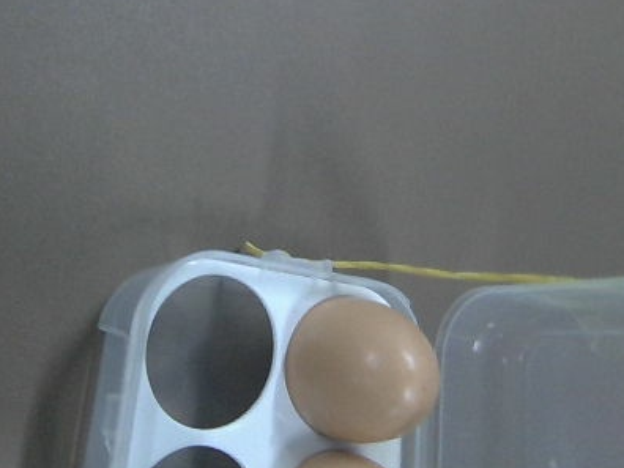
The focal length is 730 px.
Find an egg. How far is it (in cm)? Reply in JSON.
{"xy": [360, 361], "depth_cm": 20.8}
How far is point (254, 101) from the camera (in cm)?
27.2
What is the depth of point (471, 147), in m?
0.333
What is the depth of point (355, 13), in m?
0.310
